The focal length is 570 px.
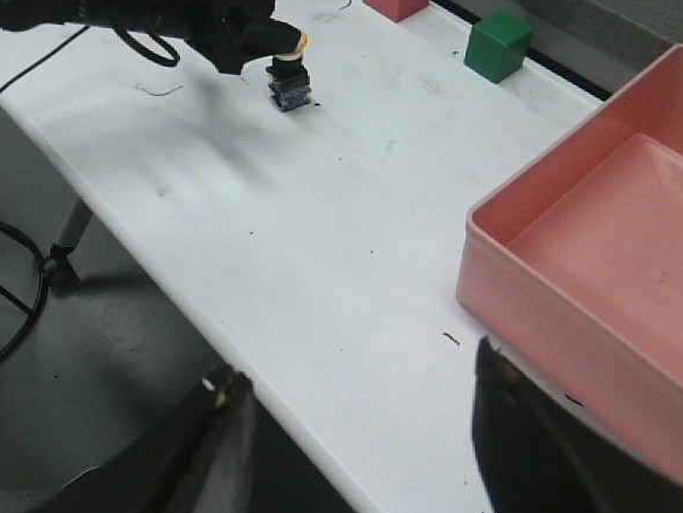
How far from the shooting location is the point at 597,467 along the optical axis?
0.073m

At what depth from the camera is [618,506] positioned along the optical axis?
6.4 cm

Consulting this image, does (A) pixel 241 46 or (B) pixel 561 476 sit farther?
(A) pixel 241 46

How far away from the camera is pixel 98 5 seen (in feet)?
1.423

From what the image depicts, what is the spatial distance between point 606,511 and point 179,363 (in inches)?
48.22

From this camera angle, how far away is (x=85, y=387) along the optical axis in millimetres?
1183

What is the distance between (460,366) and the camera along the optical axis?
448 mm

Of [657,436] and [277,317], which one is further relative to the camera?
[277,317]

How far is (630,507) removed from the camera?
0.210 ft

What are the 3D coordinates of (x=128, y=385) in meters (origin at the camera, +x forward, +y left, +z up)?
(1.187, 0.433, -0.262)

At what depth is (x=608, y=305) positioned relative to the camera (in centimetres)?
47.7

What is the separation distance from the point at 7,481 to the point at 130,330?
0.346 metres

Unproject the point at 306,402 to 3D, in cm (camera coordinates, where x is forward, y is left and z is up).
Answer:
(42.7, 2.5, -10.7)

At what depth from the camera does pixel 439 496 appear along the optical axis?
394 millimetres

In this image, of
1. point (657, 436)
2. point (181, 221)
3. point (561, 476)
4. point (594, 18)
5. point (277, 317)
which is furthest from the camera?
point (594, 18)

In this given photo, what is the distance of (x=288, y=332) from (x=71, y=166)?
26.9 centimetres

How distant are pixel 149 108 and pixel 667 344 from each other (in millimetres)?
524

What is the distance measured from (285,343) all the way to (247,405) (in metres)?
0.347

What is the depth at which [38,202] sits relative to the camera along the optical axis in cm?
143.5

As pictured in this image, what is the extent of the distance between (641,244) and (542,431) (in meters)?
0.492

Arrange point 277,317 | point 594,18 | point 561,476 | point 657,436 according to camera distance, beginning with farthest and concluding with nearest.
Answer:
point 594,18 → point 277,317 → point 657,436 → point 561,476

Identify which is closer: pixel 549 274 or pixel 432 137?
pixel 549 274

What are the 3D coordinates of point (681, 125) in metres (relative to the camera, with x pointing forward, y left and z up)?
(0.557, -0.329, 0.126)
